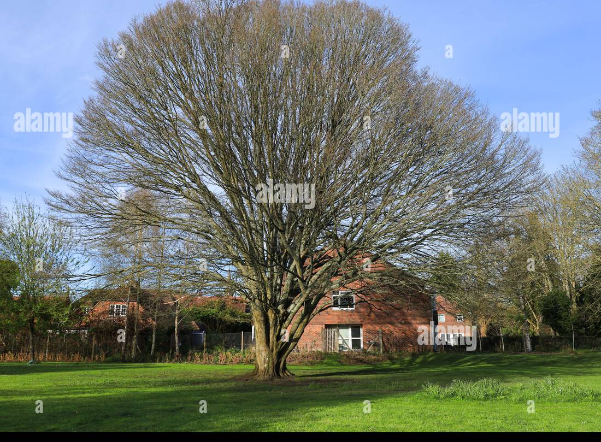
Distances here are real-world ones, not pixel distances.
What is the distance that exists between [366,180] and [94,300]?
1089 cm

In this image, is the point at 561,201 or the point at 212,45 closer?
the point at 212,45

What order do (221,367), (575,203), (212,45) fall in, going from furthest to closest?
1. (575,203)
2. (221,367)
3. (212,45)

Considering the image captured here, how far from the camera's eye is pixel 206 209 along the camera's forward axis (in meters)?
16.6

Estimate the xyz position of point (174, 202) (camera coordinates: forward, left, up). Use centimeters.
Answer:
(1774, 432, 62)

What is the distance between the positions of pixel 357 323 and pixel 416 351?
4419 millimetres

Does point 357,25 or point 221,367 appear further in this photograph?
point 221,367

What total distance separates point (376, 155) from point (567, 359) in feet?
78.1

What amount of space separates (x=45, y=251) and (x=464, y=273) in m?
22.8

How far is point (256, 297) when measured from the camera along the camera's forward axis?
57.7 ft

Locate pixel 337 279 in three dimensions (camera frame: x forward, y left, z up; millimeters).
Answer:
(18347, -1303, -2043)

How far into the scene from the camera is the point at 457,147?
52.8 ft

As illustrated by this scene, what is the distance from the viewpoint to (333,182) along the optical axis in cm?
1580

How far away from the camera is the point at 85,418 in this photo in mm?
9132

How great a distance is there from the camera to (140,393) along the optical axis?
13.6m

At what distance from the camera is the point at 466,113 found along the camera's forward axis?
16.5 meters

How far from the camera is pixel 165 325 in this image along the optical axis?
39062 mm

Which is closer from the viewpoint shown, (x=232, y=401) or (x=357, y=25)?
(x=232, y=401)

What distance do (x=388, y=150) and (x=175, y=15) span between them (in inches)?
305

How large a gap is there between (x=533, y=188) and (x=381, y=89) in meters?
6.10

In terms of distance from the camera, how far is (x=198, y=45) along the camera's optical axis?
16.0 meters

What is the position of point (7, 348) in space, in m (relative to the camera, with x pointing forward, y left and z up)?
(32.29, 18.33, -7.97)

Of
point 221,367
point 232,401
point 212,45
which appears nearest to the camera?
point 232,401
